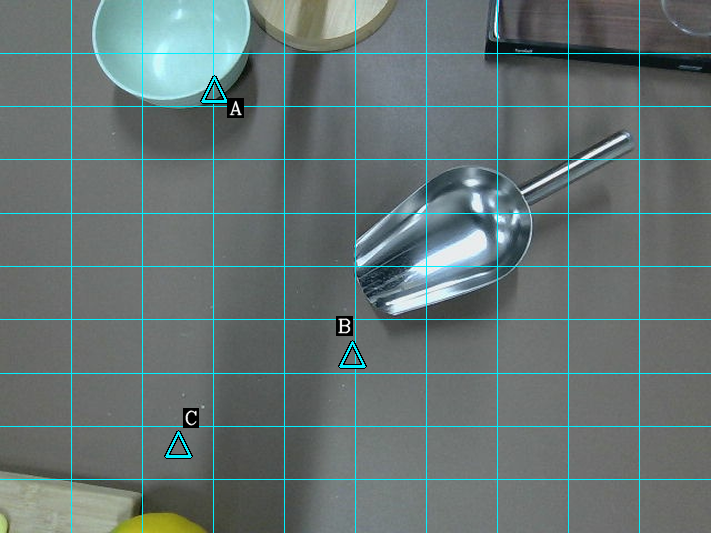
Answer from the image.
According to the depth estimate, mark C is 0.423 m from the camera.
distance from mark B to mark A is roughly 0.251 m
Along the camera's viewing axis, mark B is 0.429 m out.
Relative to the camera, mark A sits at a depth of 0.432 m.
